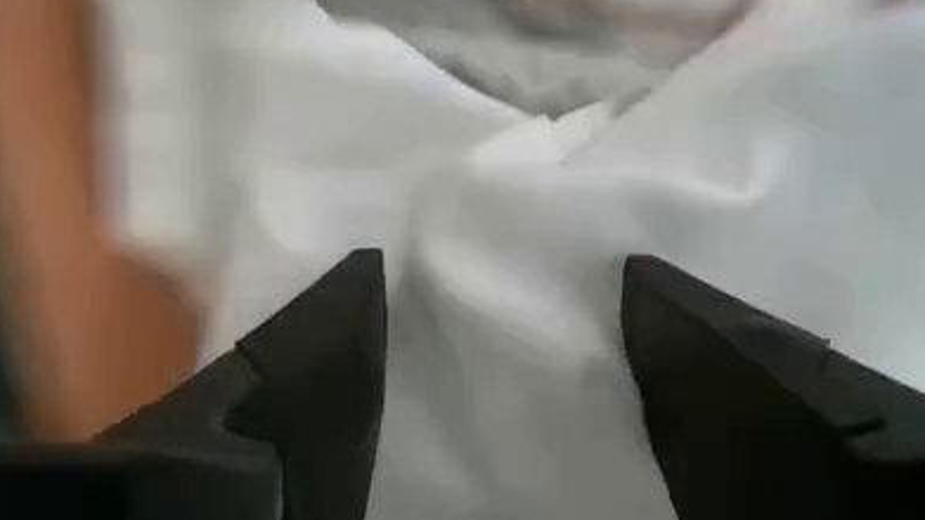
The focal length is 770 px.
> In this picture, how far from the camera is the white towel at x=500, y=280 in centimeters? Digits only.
11.3
